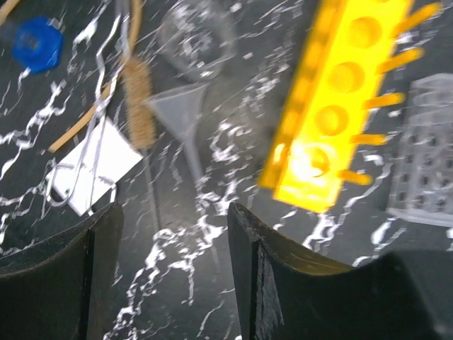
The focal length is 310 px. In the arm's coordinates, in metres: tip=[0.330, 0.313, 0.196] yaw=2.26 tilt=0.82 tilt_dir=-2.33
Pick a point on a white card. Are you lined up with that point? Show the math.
White card: at (119, 157)
Spot straight below the gripper: (201, 178)
Offset right in the image ~ -0.087 m
Offset up in the image ~ 0.023 m
Image right, in the arm's axes = (cos(yaw), sin(yaw)) = (cos(2.26), sin(2.26)) = (-0.636, 0.772)
Image up, in the arm's axes = (-sin(yaw), cos(yaw)) = (-0.772, -0.636)
Move = offset right * image right + offset up * image up = -0.087 * (-0.636, 0.772) + 0.023 * (-0.772, -0.636) = (0.038, -0.082) m
Target = tip + move = (0.330, 0.313) + (0.038, -0.082) = (0.368, 0.231) m
Distance to move = sqrt(0.038**2 + (-0.082)**2) = 0.090 m
Lined up (within 0.02 m)? 0.090 >= 0.02, so no
